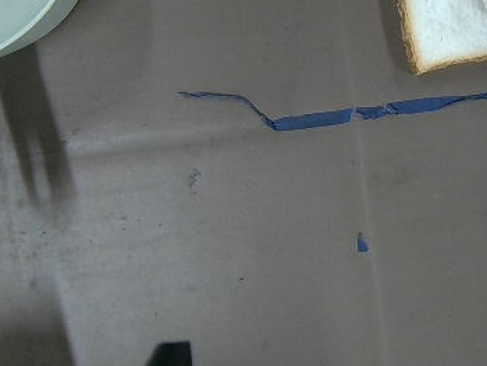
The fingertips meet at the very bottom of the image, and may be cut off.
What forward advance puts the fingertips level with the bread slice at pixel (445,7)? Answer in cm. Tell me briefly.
The bread slice at pixel (445,7): 30.8 cm.
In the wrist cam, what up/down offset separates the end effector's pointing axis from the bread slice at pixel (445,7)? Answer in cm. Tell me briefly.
Roughly 10.5 cm up.
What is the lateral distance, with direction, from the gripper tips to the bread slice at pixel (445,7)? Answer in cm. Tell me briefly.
Something like 6.2 cm right.
